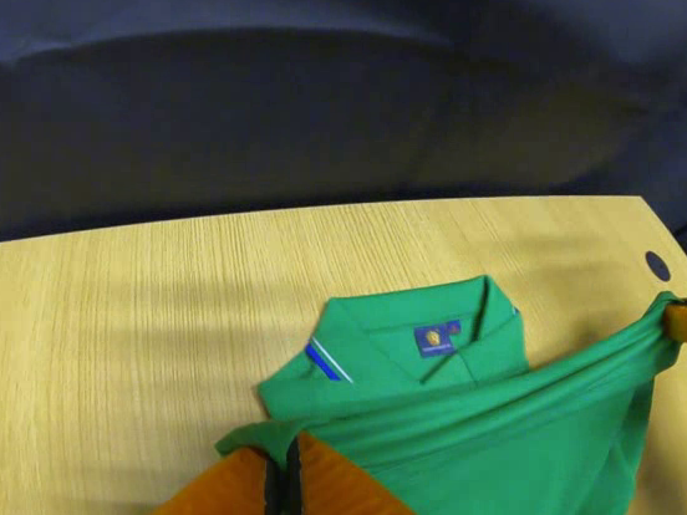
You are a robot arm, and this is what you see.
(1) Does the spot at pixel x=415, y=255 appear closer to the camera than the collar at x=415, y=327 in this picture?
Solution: No.
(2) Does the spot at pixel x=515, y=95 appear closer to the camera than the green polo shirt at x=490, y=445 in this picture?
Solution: No.
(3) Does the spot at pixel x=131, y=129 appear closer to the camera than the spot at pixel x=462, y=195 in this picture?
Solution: Yes.
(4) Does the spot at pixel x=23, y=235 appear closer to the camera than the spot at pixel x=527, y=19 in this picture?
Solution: No.
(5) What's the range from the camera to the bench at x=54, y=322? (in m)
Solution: About 0.196m.
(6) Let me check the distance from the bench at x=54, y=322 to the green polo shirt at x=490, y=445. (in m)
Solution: About 0.283m.
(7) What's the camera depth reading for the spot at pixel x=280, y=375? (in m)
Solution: About 0.209m.
